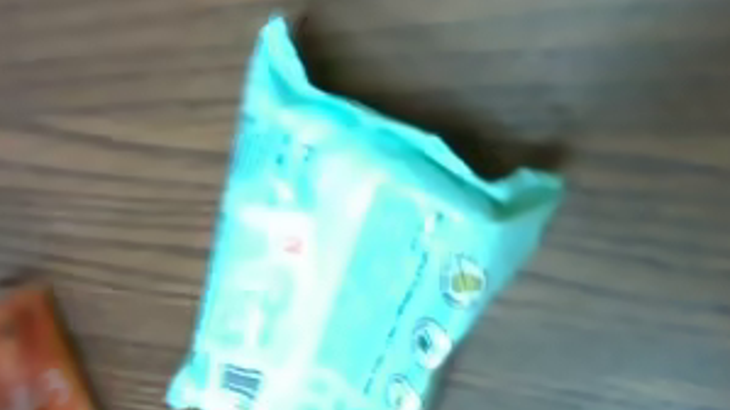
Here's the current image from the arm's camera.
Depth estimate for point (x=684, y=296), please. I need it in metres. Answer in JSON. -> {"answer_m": 0.189}
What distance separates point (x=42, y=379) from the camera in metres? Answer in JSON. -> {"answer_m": 0.266}
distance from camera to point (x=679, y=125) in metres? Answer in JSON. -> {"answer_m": 0.177}
